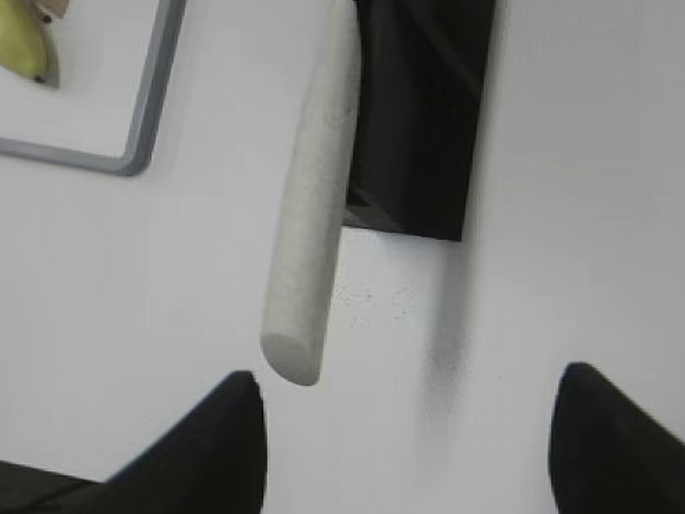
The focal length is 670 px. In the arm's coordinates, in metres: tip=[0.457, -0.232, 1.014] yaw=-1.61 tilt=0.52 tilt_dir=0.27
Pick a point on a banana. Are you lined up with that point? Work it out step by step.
Banana: at (7, 33)
Going straight down, the gripper lands at: (479, 359)
Error right in the image ≈ -0.255 m
Error up in the image ≈ 0.179 m
Image right, in the arm's axes = (cos(yaw), sin(yaw)) = (cos(-1.61), sin(-1.61)) = (-0.039, -0.999)
Image up, in the arm's axes = (-sin(yaw), cos(yaw)) = (0.999, -0.039)
Move = error right · image right + error up · image up = -0.255 · (-0.039, -0.999) + 0.179 · (0.999, -0.039) = (0.189, 0.248) m
Goal = tip + move = (0.457, -0.232) + (0.189, 0.248) = (0.646, 0.016) m
Distance to move = √(0.189² + 0.248²) = 0.312 m
Lined up (within 0.02 m)? 0.312 ≥ 0.02, so no
